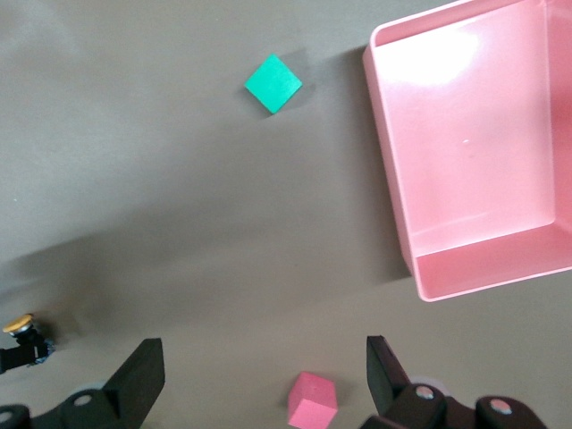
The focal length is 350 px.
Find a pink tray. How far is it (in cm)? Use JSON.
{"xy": [469, 76], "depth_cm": 43.4}
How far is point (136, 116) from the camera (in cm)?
45.8
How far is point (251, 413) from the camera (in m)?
0.623
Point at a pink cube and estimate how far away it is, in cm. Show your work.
Location: (313, 404)
Edge pixels: (289, 400), (336, 400)
Size in the image = 336 - 289 = 47 px
Actual size ~ 7.9 cm
Distance = focal length * actual size / size in the image = 350 * 7.9 / 47 = 58.8 cm
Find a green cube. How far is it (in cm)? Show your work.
Location: (273, 84)
Edge pixels: (258, 69), (289, 99)
Size in the image = sqrt((289 - 258)**2 + (99 - 69)**2) = 43 px
Actual size ~ 4.9 cm
Distance = focal length * actual size / size in the image = 350 * 4.9 / 43 = 39.9 cm
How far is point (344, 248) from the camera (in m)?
0.514
